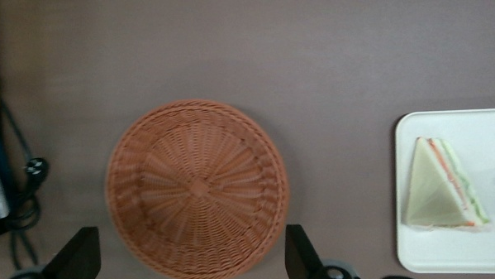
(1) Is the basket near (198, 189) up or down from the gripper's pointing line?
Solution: down
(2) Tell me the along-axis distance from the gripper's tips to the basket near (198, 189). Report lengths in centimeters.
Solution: 36.9
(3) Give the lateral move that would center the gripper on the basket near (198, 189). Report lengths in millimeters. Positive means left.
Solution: 44
